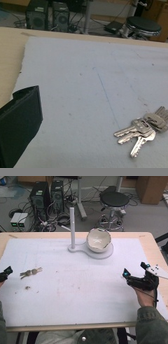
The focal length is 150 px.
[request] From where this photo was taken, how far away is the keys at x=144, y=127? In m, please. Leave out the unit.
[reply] 0.200
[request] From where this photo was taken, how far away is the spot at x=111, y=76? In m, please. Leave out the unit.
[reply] 0.280
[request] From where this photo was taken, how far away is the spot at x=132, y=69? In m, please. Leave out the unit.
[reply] 0.309
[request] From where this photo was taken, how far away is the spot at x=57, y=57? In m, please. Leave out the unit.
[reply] 0.301
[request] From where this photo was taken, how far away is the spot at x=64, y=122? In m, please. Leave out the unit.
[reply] 0.194
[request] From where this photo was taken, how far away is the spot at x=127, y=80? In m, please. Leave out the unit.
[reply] 0.279
